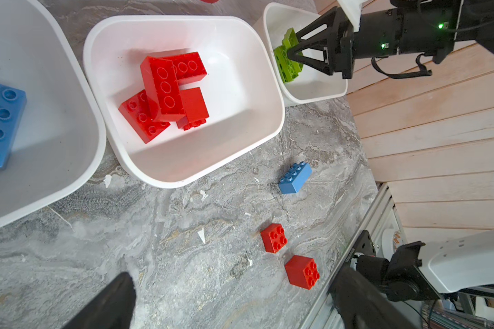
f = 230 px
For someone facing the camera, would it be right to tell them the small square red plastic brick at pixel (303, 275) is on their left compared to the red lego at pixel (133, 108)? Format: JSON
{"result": "yes"}

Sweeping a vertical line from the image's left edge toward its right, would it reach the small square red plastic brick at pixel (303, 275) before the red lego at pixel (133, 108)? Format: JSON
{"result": "no"}

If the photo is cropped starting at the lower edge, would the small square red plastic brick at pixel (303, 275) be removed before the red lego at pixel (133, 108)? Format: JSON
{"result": "yes"}

